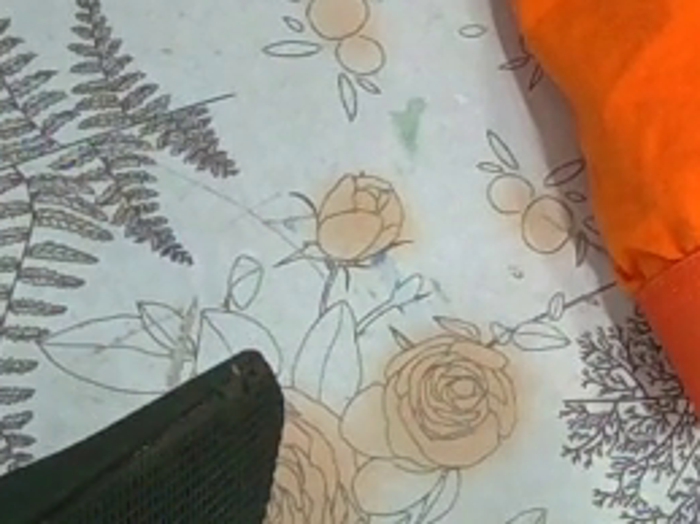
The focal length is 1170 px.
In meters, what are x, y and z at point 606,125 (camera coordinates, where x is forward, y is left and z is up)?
(0.224, -0.050, 0.027)

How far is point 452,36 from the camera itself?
0.815ft

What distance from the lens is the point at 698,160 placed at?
21.8 centimetres

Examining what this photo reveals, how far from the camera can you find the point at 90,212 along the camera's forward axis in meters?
0.226

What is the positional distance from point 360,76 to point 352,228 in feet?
0.106

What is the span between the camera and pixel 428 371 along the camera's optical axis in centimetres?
22.9

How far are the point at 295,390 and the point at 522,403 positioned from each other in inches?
1.72

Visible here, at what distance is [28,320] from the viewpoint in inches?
8.66

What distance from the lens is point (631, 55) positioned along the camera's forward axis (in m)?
0.223

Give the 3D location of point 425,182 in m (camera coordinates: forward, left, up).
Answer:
(0.239, -0.016, 0.016)

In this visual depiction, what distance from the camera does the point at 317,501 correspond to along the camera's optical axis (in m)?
0.219

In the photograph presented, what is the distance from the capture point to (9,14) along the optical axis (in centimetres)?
23.4

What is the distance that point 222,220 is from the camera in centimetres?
23.0

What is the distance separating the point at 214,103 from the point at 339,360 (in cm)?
5.5

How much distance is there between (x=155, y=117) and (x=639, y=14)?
9.5 cm

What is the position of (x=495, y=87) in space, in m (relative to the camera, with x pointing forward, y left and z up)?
(0.247, -0.031, 0.037)

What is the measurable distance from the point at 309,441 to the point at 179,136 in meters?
0.063
